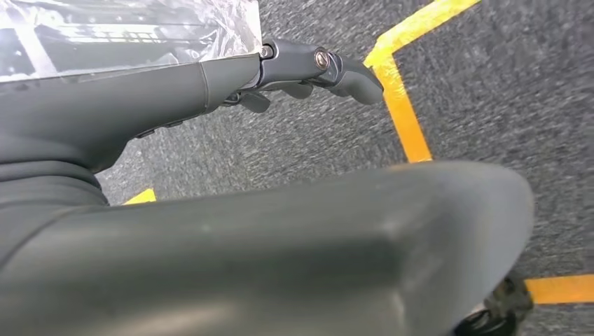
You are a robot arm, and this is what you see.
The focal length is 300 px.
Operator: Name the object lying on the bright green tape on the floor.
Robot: The tape is yellow-orange, not green.
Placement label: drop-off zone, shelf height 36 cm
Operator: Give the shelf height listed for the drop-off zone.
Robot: The listed shelf height is 36 cm.
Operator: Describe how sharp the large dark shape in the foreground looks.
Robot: It looks soft and out of focus.
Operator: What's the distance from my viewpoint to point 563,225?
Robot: About 35.8 cm.
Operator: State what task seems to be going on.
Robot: Possibly handling a clear plastic-wrapped item
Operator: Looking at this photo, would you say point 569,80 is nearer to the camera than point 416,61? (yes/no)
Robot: yes
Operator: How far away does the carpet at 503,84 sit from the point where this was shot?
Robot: It's roughly 37.0 cm from the lens.
